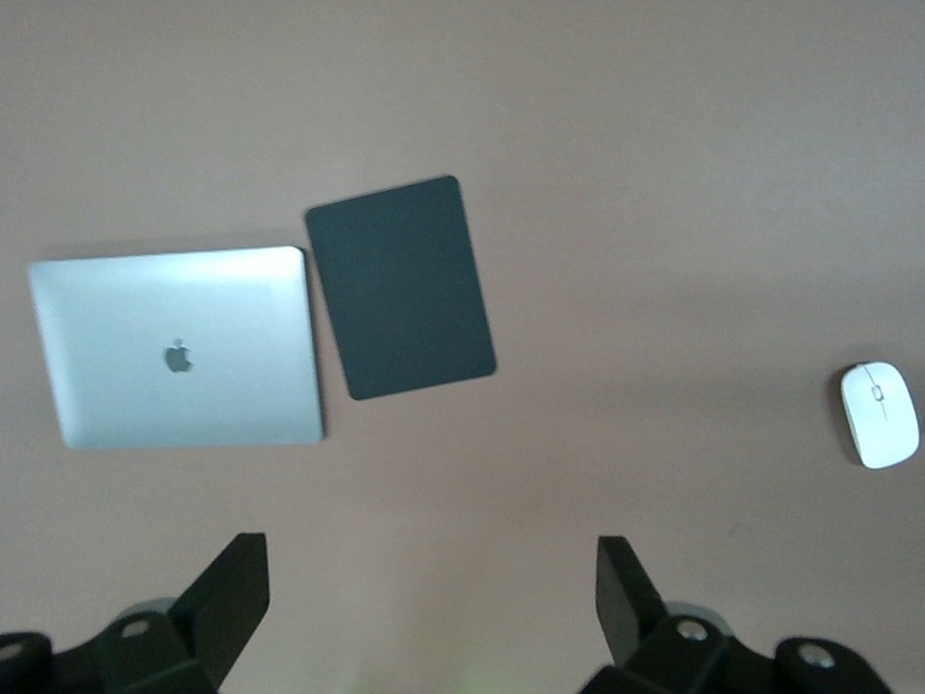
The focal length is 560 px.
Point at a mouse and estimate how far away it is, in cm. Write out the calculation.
Location: (875, 393)
Endpoints: (867, 363), (894, 464)
Size in the image = sqrt((894 - 867)^2 + (464 - 363)^2) = 105 px
True size: about 10.9 cm
Distance from the camera = focal length * true size / size in the image = 560 * 10.9 / 105 = 58.1 cm
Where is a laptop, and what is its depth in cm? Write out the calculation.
Location: (175, 347)
Endpoints: (170, 254), (181, 445)
Size in the image = sqrt((181 - 170)^2 + (445 - 254)^2) = 191 px
True size: about 21.1 cm
Distance from the camera = focal length * true size / size in the image = 560 * 21.1 / 191 = 61.9 cm
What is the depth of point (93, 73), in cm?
56.1
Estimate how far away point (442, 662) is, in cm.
66.9
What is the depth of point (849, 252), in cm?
54.7
